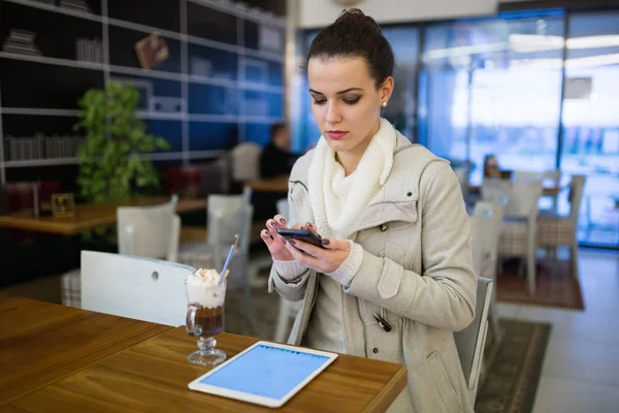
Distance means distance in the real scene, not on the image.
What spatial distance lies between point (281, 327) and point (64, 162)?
9.58 ft

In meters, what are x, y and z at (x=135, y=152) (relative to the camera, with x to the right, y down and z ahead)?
(-1.63, -0.51, 5.40)

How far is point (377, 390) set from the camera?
1066mm

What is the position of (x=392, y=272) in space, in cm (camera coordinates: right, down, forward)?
(19, 15, 132)

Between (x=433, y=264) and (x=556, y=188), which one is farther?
(x=556, y=188)

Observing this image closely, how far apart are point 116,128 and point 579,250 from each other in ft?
18.1

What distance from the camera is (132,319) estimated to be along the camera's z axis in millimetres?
1509

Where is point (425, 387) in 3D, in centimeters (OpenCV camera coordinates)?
(28, 44, 141)

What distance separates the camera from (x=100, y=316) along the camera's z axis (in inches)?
60.5

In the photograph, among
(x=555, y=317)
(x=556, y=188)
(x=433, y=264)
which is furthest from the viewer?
(x=556, y=188)

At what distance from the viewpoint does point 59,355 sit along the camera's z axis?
1258 mm

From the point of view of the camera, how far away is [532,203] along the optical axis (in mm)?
4887

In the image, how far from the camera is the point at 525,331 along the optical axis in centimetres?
395

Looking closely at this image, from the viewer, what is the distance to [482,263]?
3602mm

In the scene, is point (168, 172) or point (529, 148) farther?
point (529, 148)

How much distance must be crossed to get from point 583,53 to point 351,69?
6.67 m

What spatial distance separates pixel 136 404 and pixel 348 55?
90 centimetres

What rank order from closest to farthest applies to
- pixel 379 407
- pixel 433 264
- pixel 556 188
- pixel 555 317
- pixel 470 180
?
pixel 379 407
pixel 433 264
pixel 555 317
pixel 556 188
pixel 470 180

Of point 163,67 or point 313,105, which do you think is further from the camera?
point 163,67

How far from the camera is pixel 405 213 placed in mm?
1401

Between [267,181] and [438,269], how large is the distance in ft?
15.6

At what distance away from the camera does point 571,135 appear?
7199 millimetres

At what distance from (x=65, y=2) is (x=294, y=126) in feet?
14.3
